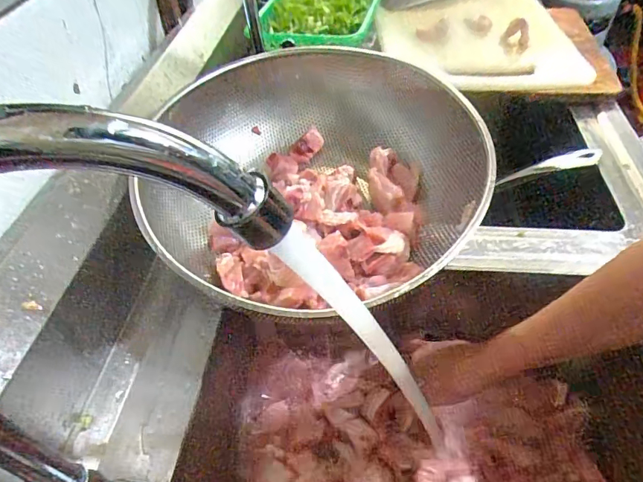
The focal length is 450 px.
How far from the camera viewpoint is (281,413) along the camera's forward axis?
1.789ft

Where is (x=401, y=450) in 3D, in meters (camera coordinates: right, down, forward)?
(0.090, 0.236, 0.504)

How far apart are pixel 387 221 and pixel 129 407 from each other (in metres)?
0.287

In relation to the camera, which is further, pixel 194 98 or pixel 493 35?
pixel 493 35

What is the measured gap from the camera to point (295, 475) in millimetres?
506

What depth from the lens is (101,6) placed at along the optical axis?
451 millimetres

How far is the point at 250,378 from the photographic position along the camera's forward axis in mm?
552

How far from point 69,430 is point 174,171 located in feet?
1.007

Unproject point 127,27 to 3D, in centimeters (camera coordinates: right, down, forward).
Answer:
(-21.2, -23.3, 48.9)

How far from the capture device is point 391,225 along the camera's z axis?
44.6 cm

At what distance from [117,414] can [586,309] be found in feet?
1.347

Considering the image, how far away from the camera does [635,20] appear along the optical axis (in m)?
1.140

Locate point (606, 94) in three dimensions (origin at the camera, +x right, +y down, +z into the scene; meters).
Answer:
(0.398, -0.204, 0.624)

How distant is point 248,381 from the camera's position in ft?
1.807

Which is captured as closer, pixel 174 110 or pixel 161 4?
pixel 174 110

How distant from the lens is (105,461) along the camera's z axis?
0.344 metres

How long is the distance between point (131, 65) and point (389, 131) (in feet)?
0.992

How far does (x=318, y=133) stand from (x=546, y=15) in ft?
1.886

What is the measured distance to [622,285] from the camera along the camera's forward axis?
0.370 meters

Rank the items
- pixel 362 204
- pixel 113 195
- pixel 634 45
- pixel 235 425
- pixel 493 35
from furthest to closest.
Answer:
pixel 634 45 → pixel 493 35 → pixel 235 425 → pixel 362 204 → pixel 113 195

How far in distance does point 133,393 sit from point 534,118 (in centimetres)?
60.6

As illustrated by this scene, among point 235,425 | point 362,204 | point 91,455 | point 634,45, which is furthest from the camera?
point 634,45

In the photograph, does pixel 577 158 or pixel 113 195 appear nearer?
pixel 113 195
